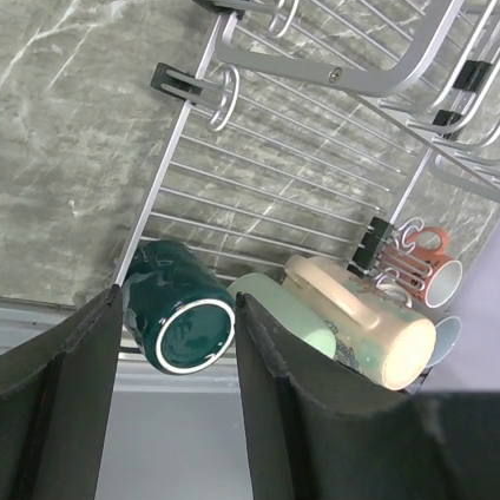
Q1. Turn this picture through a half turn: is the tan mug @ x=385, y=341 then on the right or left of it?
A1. left

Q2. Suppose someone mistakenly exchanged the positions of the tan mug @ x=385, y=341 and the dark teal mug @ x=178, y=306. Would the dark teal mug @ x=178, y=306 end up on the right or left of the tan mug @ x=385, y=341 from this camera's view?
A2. right

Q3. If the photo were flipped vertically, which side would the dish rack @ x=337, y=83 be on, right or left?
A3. right

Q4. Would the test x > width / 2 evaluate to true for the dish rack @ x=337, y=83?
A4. yes

